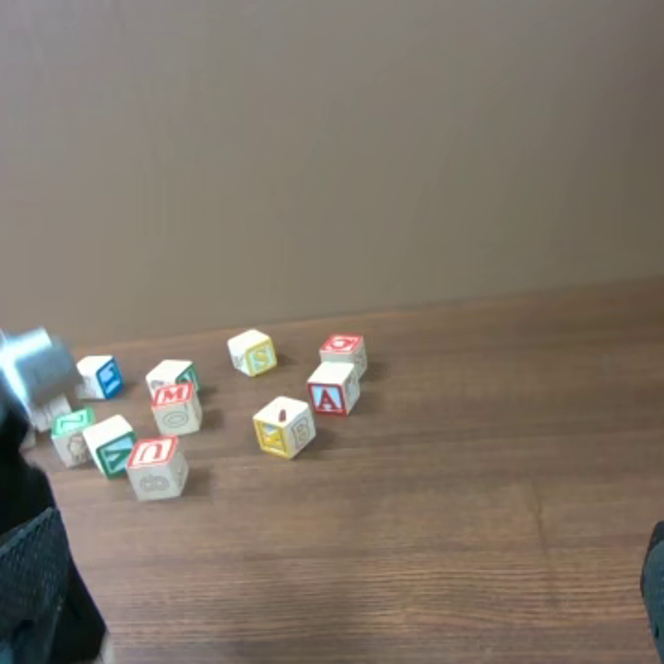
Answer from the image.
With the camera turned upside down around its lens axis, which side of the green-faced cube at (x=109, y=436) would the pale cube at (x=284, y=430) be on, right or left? left
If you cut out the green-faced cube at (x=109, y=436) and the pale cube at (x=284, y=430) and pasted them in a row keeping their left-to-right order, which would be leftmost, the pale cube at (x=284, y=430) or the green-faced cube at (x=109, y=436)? the green-faced cube
